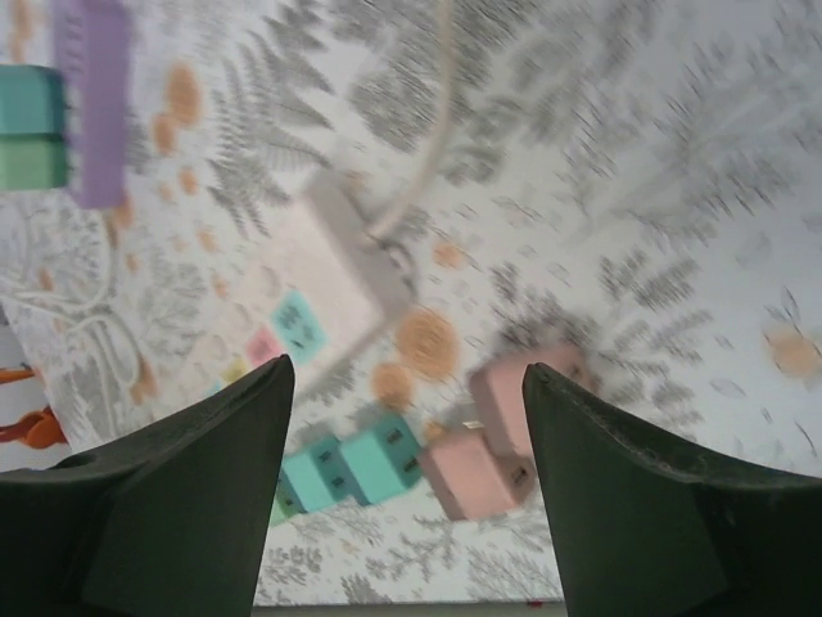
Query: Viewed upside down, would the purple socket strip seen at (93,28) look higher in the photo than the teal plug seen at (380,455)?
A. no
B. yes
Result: A.
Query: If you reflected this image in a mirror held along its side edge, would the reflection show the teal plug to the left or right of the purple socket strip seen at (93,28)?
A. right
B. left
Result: B.
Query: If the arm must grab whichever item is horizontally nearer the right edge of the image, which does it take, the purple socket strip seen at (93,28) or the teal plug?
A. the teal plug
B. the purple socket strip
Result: A.
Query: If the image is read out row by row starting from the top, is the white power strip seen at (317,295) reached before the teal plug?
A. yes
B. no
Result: A.
